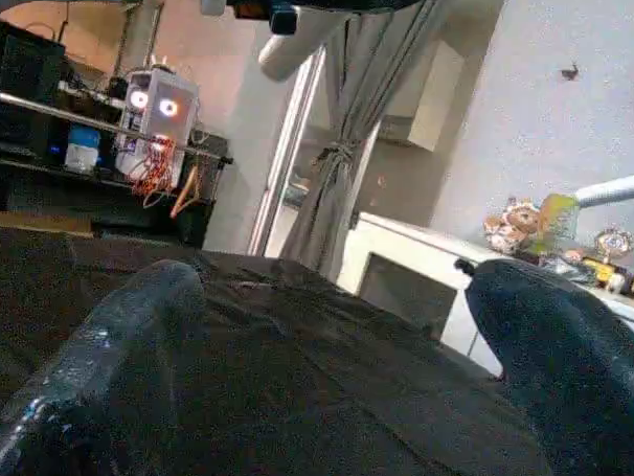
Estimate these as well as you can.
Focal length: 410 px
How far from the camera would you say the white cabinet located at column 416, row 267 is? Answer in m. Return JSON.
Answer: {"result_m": 0.836}
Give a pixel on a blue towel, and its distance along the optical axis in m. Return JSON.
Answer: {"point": null, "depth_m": null}
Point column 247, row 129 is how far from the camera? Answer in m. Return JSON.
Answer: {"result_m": 1.645}
